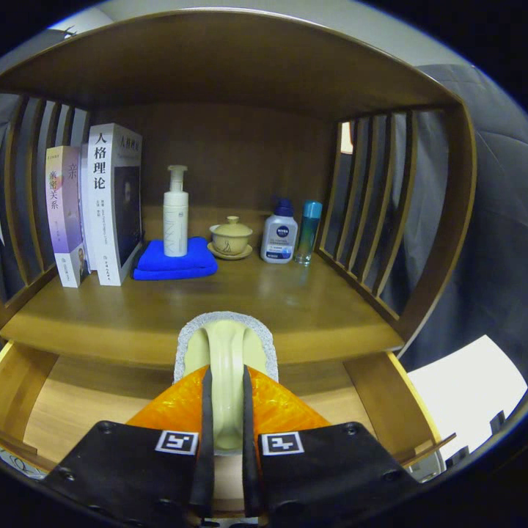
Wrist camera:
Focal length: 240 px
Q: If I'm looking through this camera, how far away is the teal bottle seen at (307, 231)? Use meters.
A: Roughly 0.431 m
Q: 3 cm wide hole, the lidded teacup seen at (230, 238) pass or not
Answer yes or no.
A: No
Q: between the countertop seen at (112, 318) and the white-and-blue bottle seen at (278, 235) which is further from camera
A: The white-and-blue bottle
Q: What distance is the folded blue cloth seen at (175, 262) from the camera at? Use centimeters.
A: Roughly 36.6 cm
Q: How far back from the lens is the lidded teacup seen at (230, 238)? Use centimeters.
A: Roughly 41.5 cm
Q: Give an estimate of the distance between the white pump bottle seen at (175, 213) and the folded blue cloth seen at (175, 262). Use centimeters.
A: Roughly 9.4 cm
